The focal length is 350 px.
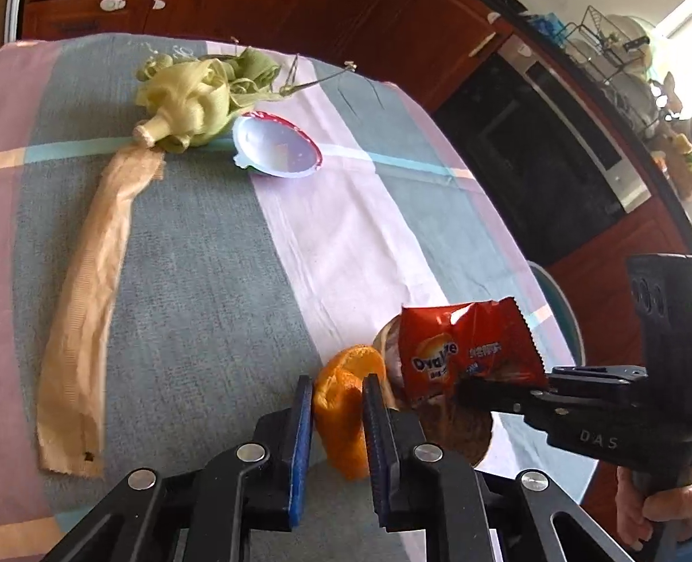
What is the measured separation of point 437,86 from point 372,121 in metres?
0.82

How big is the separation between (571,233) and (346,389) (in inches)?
35.57

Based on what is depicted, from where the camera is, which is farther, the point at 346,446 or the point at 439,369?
the point at 439,369

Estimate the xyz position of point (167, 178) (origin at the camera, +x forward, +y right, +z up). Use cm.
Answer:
(19.6, -11.2, 6.7)

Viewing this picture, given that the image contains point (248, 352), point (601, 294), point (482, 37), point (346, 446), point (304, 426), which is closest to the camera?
point (304, 426)

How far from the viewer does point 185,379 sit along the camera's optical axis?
0.486 feet

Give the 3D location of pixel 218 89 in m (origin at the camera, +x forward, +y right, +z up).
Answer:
(0.179, -0.075, 0.116)

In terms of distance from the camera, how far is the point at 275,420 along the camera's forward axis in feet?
0.31

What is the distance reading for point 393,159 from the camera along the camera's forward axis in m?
0.36

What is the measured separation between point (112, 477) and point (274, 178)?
8.45 inches

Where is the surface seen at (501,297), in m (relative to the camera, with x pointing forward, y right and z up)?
(0.339, 0.160, -0.015)

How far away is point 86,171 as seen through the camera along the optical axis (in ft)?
0.54

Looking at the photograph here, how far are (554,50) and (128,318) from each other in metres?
1.08

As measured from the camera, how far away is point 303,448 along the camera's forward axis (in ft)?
0.28

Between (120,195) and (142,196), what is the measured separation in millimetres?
30

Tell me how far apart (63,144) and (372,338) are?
9.59 inches

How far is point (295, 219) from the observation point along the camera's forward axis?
0.24 meters

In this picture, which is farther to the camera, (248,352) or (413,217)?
(413,217)

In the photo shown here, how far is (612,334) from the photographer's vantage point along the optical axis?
72.3cm

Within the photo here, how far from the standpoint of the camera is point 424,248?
301 mm

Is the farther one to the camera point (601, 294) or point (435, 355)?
point (601, 294)

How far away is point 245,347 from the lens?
173 millimetres

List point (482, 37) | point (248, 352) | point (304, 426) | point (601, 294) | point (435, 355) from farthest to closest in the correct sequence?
point (482, 37) → point (601, 294) → point (435, 355) → point (248, 352) → point (304, 426)
